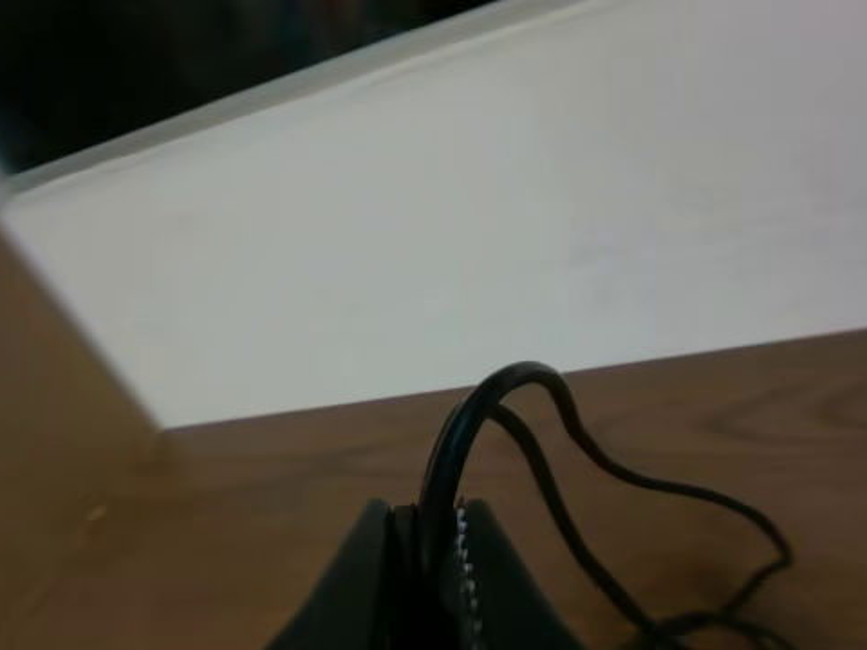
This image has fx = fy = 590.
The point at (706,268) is 101 mm above the work surface.
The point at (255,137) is 337 mm above the work surface.
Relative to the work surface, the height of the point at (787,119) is 226 mm.
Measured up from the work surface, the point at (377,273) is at 171 mm.
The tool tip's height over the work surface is 360 mm.
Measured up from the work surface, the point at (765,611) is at 0 mm.
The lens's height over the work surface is 436 mm.
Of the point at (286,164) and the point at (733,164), the point at (733,164) is lower.
